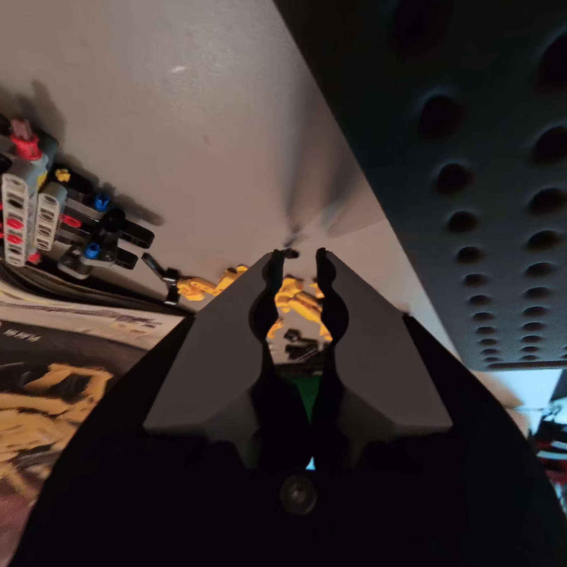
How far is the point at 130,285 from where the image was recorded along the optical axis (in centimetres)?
24.8

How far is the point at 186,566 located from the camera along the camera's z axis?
0.138ft

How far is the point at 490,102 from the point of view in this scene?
6.7 cm

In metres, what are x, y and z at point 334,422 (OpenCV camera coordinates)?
(0.014, 0.038, 0.078)

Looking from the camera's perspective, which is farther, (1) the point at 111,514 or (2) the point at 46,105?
(2) the point at 46,105

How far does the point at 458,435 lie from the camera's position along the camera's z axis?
0.194 ft

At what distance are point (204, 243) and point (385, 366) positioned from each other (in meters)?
0.134

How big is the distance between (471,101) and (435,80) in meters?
0.011

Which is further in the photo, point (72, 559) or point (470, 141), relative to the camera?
point (470, 141)

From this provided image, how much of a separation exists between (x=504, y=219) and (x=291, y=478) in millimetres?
103

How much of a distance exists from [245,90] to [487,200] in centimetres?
8.5

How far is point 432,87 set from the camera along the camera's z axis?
67 mm

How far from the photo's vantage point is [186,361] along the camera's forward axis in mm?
81

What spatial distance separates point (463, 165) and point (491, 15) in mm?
35

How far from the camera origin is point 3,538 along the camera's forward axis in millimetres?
315

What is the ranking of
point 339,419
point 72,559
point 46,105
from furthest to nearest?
point 46,105 > point 339,419 > point 72,559

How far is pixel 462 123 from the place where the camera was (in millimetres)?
72

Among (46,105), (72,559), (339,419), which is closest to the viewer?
(72,559)

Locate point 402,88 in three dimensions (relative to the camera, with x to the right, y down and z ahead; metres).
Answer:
(0.028, -0.046, 0.069)

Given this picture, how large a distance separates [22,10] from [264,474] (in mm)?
134

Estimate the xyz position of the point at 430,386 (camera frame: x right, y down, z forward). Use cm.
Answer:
(3.7, 2.6, 7.0)

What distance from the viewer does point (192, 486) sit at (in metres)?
0.051

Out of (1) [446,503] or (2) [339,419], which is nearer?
(1) [446,503]
